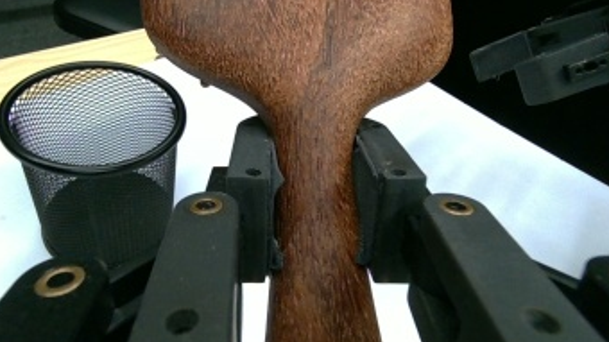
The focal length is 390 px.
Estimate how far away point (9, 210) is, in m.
0.254
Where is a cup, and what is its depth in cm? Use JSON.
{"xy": [92, 117], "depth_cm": 24.8}
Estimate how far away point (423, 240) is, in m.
0.065
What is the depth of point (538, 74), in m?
0.190
